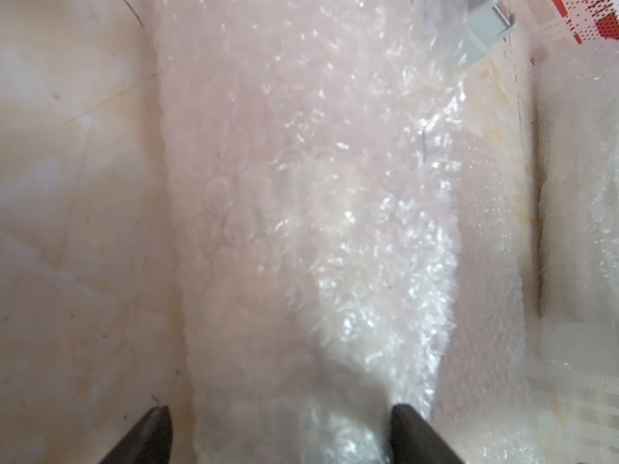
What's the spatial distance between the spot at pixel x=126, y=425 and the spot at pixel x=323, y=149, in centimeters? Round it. 10 centimeters
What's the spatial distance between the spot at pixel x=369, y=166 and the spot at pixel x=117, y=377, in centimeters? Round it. 10 centimeters
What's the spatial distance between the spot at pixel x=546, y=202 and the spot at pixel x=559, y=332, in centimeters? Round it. 12 centimeters
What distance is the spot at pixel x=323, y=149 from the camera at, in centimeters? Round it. 9 centimeters
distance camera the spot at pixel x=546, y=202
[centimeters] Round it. 34 centimeters
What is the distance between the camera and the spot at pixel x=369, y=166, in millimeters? 95 millimeters
